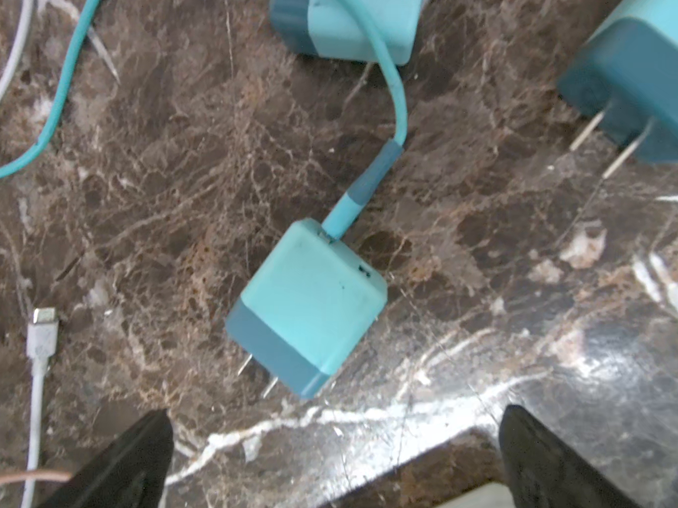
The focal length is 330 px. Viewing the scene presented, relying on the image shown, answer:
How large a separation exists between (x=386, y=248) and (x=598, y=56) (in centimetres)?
8.2

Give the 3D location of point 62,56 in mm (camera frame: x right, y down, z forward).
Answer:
(-118, -79, 136)

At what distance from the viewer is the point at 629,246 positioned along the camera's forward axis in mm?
116

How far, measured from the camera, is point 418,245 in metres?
0.127

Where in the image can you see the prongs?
(245,365)

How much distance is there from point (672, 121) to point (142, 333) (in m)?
0.203

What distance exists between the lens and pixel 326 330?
0.111m

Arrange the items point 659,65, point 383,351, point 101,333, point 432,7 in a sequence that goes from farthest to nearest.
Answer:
point 101,333 > point 383,351 > point 432,7 > point 659,65

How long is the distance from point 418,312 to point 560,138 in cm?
7.6

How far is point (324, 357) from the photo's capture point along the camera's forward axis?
4.44 inches

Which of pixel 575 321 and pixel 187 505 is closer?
pixel 575 321

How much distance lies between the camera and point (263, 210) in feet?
0.440

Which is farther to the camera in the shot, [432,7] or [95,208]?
[95,208]

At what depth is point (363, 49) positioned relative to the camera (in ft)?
0.339

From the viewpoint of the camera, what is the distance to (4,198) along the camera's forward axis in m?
0.153

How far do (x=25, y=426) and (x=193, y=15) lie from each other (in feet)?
0.676

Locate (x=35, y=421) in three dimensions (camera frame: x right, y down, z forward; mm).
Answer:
(-152, 78, 170)

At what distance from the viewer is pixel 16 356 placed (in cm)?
16.8
